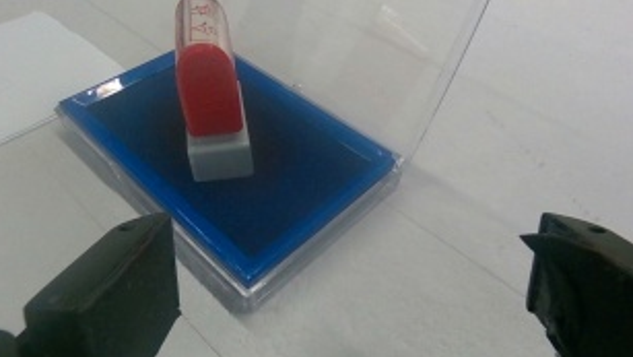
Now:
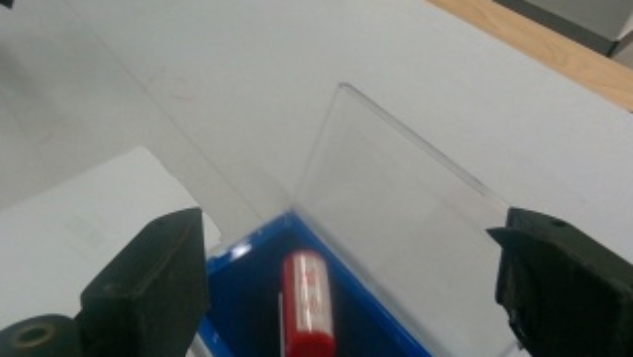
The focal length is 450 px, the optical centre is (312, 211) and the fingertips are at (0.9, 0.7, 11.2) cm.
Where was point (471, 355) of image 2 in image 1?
[407, 133]
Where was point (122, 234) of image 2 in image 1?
[14, 82]
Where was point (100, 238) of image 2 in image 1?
out of view
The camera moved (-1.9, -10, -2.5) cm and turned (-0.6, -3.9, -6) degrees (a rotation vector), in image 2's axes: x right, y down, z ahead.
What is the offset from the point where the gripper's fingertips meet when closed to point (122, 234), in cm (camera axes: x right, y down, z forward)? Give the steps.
Same point in image 1: (14, 82)
Lens distortion: small
With the camera's turn undone = (14, 82) rotated by (0.6, 3.9, 6) degrees = (70, 54)
Disparity in y = 54 - 234 = -180 px
Pixels from centre = 54 - 211 = -157 px
Depth = (focal length × move down - pixels from centre × move ahead) / disparity = (450 × (-10) - (-157) × (-2.5)) / (-180) = (-4500 - 392.5) / (-180) = -4892.5 / (-180) = 27.2 cm
Right of the camera = (x - centre x) × depth / focal length = (122 - 312) × 27.2 / 450 = -11.5 cm
Down from the camera = (y - centre y) × depth / focal length = (234 - 211) × 27.2 / 450 = 1.4 cm
Offset = (right, down, depth) - fingertips = (-11.5, 1.4, 27.2) - (0.9, 0.7, 11.2) = (-12.4, 0.7, 16.0) cm
Is that point where the fingertips would close? no
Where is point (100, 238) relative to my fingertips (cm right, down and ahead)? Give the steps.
Same point in image 1: out of view, so can't triangulate
Estimated depth ≈ 26.8 cm
Right of the camera = (x - centre x) × depth / focal length = (100 - 312) × 26.8 / 450 = -12.6 cm
Down from the camera = (y - centre y) × depth / focal length = (238 - 211) × 26.8 / 450 = 1.6 cm
Offset = (right, down, depth) - fingertips = (-12.6, 1.6, 26.8) - (0.9, 0.7, 11.2) = (-13.5, 0.9, 15.6) cm
Is that point where the fingertips would close? no
